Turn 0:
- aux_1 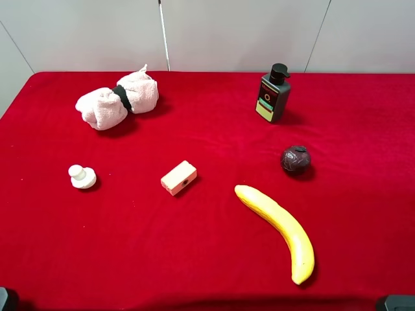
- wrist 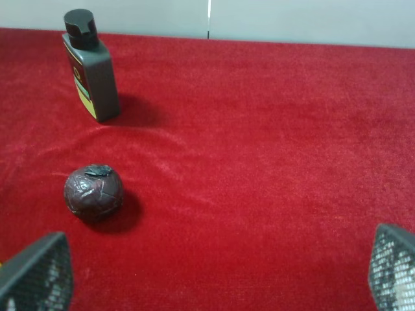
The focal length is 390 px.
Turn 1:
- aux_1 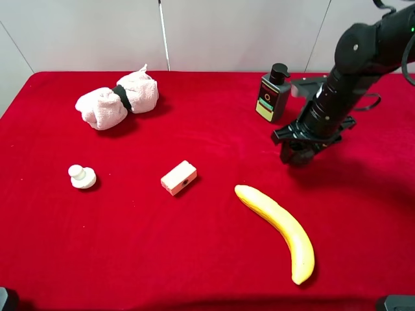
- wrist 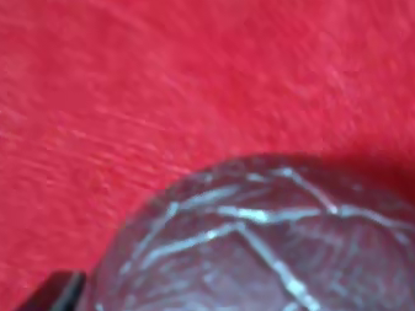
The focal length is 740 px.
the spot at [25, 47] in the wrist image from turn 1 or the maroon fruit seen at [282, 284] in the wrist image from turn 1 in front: maroon fruit seen at [282, 284] in the wrist image from turn 1
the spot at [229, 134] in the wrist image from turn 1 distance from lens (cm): 14.6
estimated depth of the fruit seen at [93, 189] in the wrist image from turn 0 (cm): 38.5
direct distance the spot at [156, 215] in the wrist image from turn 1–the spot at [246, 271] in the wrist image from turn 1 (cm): 1.7
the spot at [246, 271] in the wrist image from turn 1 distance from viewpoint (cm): 8.5
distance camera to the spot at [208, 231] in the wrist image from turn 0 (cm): 41.7
